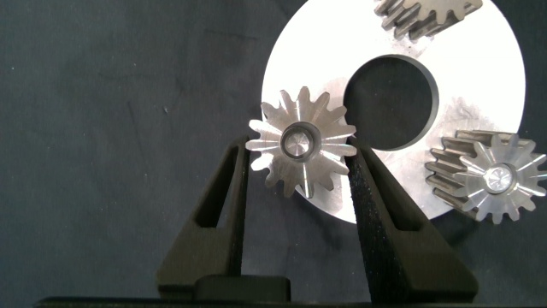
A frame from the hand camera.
Which sits in front relative to the camera, the carrier pin @ (499,178) or point (167,125)?
Answer: Should be the carrier pin @ (499,178).
Compute the depth of point (68,62) in camera coordinates. [centimetres] No need to be exact.
Answer: Roughly 16 cm.
Let me know the depth of point (80,237). [centimetres] No need to be exact.
Answer: Somewhere near 17 cm.
